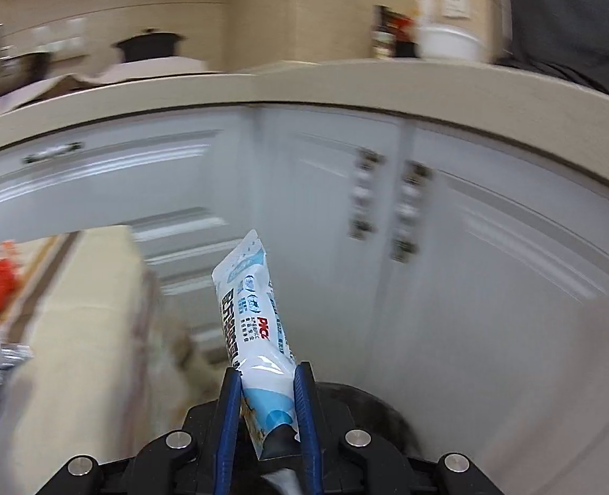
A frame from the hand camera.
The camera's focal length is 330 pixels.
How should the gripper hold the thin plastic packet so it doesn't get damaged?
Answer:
Grip it gently but firmly, without squeezing hard enough to tear or burst the plastic.
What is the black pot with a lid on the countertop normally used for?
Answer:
It is normally used for cooking food, such as soups or stews.
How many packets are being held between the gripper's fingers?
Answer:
Just one.
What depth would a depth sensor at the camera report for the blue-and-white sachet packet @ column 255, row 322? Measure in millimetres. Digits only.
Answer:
144
